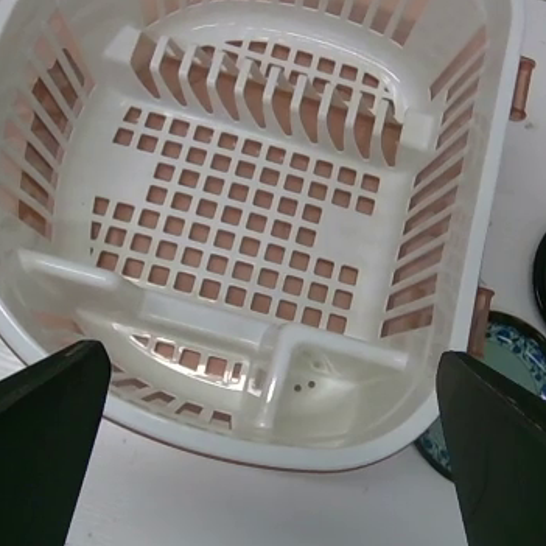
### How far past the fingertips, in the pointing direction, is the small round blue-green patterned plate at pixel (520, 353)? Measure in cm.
21.6 centimeters

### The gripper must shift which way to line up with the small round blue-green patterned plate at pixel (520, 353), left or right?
right

